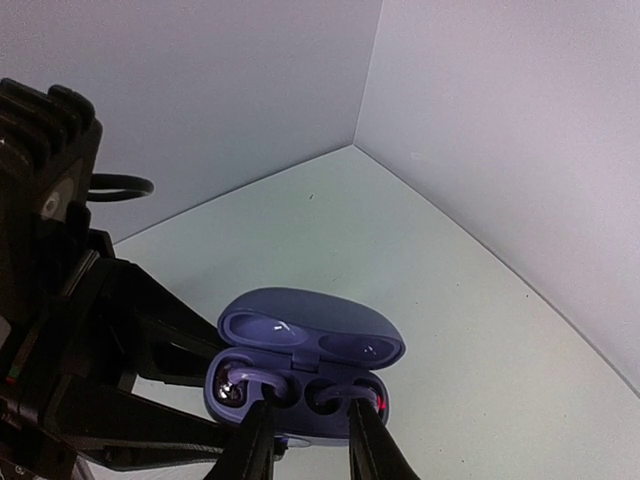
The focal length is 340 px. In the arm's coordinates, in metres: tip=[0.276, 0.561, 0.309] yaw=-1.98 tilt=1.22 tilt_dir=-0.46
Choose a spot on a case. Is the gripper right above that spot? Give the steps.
Case: pixel (312, 335)
Where the gripper would land: (308, 421)
Gap right in the picture: about 0.000 m
Gap up in the picture: about 0.025 m
Picture right, in the arm's axes = (cos(yaw), sin(yaw)) = (cos(-1.98), sin(-1.98)) = (-0.398, -0.917)
Picture up, in the arm's axes = (-sin(yaw), cos(yaw)) = (0.917, -0.398)
Move = gap right * picture right + gap up * picture up = 0.000 * (-0.398, -0.917) + 0.025 * (0.917, -0.398) = (0.023, -0.010) m
New position = tip + move = (0.276, 0.561) + (0.023, -0.010) = (0.299, 0.551) m
Distance to move = sqrt(0.023^2 + (-0.010)^2) = 0.025 m
Lined up (within 0.02 m)? 0.025 >= 0.02, so no
